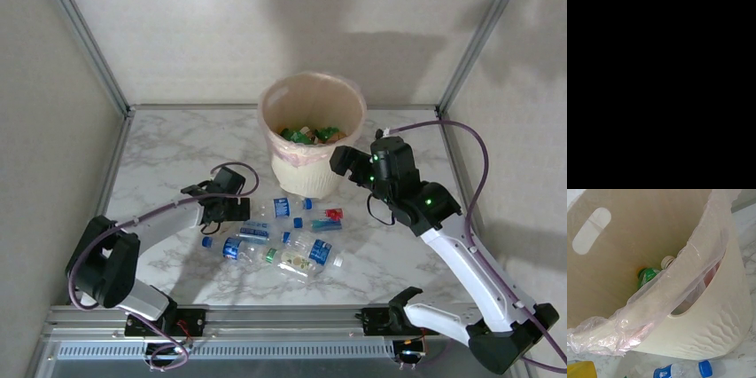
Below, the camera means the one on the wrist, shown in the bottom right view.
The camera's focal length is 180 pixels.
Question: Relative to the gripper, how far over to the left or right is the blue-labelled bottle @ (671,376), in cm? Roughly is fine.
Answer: 2 cm left.

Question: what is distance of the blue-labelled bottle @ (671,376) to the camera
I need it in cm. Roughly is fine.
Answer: Around 35 cm.

